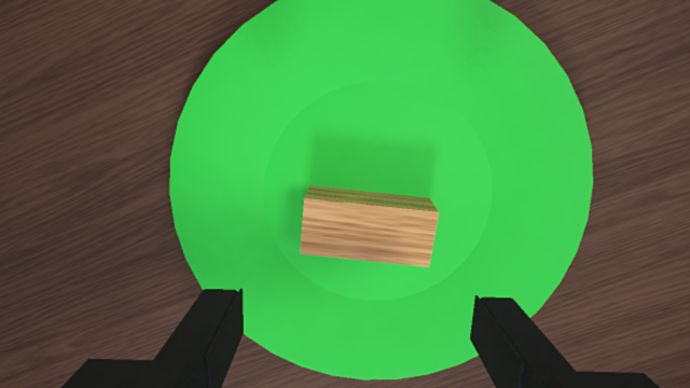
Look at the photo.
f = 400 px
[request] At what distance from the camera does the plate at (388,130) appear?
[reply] 225 mm, roughly.
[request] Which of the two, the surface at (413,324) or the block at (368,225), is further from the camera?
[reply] The surface at (413,324), I'd say.
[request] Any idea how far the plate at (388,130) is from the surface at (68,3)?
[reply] They're about 185 mm apart.
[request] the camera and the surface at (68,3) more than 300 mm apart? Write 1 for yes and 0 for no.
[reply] 0
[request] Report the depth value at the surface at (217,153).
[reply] 222 mm.
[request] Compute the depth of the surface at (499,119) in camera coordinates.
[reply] It's 218 mm away.
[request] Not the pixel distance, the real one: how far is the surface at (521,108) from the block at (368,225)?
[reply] My estimate is 103 mm.
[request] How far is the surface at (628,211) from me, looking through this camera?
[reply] 239 mm from the camera.
